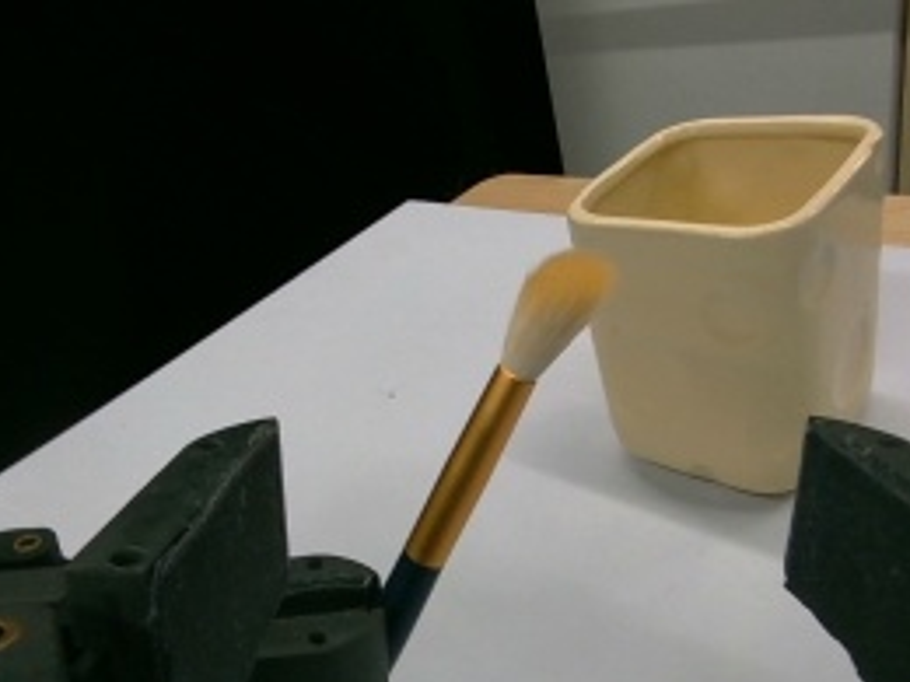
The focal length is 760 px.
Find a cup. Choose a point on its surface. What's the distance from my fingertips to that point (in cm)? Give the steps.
Where the fingertips would meet: pixel (534, 477), depth ≈ 11.2 cm
Cup: pixel (768, 253), depth ≈ 20.7 cm
Forward = object depth - fingertip depth = 20.7 - 11.2 = 9.5 cm
Right of the fingertips ≈ 7.2 cm
Down from the fingertips ≈ -5.4 cm
Distance = √(forward² + right² + down²) = √(9.5² + 7.2² + (-5.4)²) = 13.1 cm
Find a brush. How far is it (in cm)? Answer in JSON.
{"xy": [565, 288], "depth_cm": 10.6}
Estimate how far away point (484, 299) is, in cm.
44.8
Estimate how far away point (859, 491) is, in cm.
8.8
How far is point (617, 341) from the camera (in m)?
0.261
